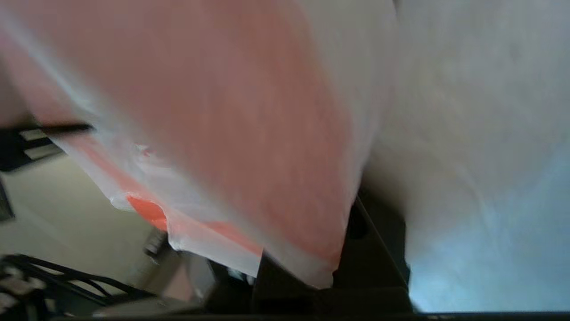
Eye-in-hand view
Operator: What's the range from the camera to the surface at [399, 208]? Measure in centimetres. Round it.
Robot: About 65 centimetres
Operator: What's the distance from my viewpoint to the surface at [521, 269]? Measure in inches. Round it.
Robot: About 24 inches
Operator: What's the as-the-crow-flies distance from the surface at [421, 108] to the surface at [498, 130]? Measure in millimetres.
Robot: About 127 millimetres
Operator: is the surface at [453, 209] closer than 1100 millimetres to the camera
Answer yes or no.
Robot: Yes
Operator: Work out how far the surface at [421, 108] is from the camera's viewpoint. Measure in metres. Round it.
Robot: About 0.51 metres
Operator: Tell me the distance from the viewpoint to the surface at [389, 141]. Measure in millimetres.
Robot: About 568 millimetres
